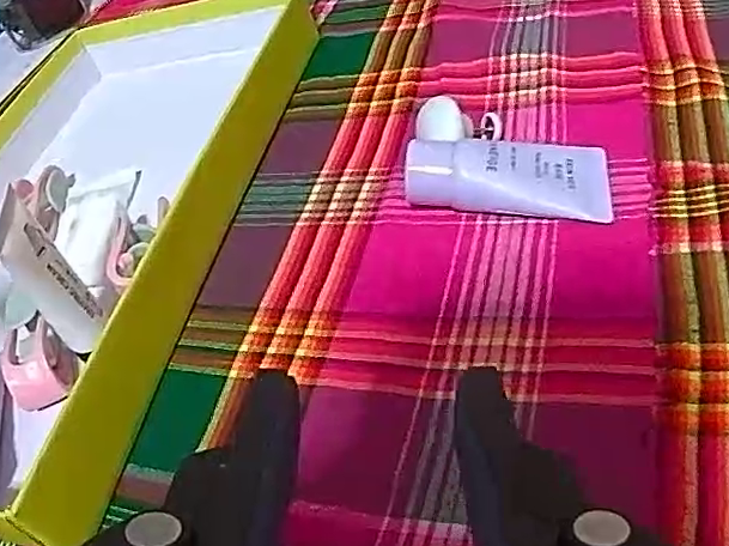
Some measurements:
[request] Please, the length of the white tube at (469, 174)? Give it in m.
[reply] About 0.070 m, I think.
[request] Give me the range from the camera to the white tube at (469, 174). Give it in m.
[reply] Maybe 0.238 m.
